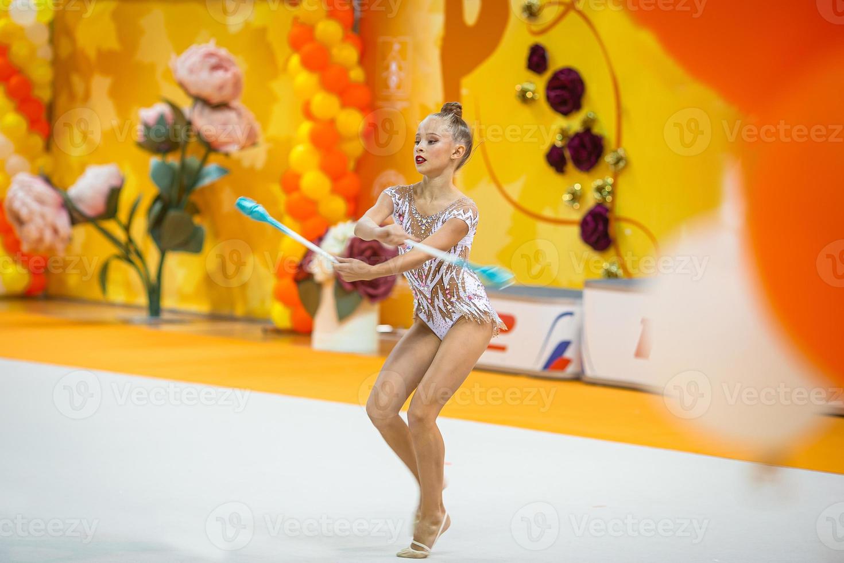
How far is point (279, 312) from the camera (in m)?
15.11
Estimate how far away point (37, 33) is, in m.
18.23
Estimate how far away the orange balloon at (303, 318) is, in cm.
1500.8
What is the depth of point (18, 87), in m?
18.06
